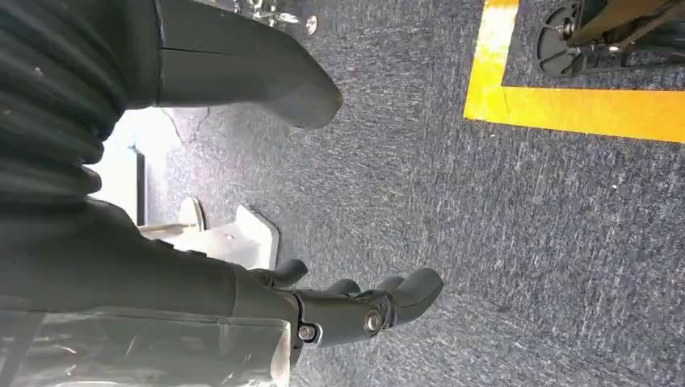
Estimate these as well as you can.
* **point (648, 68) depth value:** 0.414 meters.
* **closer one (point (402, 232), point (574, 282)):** Point (574, 282).
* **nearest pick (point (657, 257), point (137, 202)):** Point (657, 257).
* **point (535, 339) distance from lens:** 0.539 meters.
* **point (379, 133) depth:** 0.744 meters.
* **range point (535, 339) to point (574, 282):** 0.114 meters.
